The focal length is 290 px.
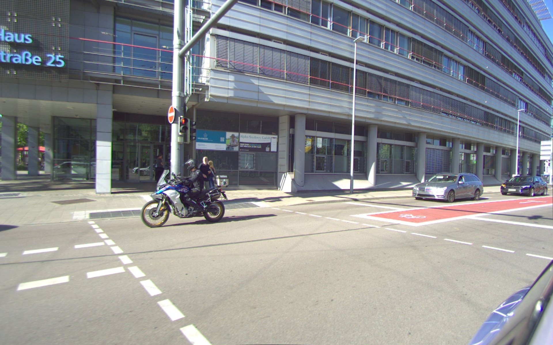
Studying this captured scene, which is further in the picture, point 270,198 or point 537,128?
point 537,128

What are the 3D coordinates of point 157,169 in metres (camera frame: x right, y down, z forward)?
(-6.65, 0.03, 16.42)

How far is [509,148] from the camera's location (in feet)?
120

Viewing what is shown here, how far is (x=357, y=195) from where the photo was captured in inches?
587

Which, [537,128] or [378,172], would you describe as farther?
[537,128]

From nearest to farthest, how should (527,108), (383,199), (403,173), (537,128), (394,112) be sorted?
(383,199), (394,112), (403,173), (527,108), (537,128)

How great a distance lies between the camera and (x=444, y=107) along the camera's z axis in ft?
74.4

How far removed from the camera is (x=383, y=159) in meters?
20.9

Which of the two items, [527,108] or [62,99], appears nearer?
[62,99]

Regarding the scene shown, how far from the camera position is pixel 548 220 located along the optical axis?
889 cm

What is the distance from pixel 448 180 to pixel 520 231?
8669 mm

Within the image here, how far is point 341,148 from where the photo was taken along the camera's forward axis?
25.4m

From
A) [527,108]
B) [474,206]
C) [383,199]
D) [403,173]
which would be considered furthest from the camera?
[527,108]

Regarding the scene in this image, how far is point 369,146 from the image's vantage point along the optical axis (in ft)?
62.8

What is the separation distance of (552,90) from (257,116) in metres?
54.0

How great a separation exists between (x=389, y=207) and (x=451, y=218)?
2569 mm

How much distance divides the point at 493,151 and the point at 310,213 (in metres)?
32.7

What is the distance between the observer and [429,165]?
23756 mm

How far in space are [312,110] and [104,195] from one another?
35.6ft

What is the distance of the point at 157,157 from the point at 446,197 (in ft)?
50.9

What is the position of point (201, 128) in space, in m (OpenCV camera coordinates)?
(-3.80, -2.07, 15.27)

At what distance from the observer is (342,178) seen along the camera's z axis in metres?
17.9

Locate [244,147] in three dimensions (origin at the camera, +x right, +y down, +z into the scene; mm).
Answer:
(-1614, -1169, 16254)
